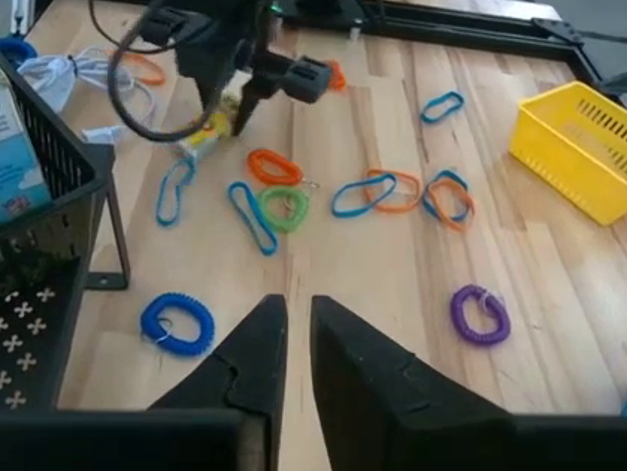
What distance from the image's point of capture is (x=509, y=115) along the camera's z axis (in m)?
0.612

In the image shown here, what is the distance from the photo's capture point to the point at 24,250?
184mm

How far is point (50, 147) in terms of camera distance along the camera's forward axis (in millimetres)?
208

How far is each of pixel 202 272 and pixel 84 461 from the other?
362 mm

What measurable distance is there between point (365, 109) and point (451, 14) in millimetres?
269

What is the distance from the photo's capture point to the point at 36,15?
22.81 inches

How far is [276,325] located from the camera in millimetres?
87

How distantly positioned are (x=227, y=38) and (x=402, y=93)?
0.288 m

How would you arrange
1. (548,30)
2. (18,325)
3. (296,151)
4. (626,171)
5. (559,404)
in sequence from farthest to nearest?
(548,30) > (626,171) > (296,151) > (559,404) > (18,325)

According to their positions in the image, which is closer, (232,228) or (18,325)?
(18,325)

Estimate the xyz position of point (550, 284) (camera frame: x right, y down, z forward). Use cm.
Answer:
(20.6, 4.3, 44.9)

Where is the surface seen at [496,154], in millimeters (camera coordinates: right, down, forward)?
(199, -89, 557)

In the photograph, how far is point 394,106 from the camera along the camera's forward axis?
0.581 meters

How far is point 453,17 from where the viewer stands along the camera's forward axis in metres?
0.718

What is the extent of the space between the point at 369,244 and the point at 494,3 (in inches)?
22.07

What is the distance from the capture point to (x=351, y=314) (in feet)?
0.309

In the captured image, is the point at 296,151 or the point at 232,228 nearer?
the point at 232,228

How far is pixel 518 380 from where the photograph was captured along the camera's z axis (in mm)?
382

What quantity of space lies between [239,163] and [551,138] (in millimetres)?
313

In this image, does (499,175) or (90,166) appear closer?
(90,166)

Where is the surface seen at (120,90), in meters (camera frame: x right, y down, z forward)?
(-0.212, -0.159, 0.508)

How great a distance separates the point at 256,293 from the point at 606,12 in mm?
3474

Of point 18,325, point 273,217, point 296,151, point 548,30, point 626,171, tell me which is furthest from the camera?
point 548,30
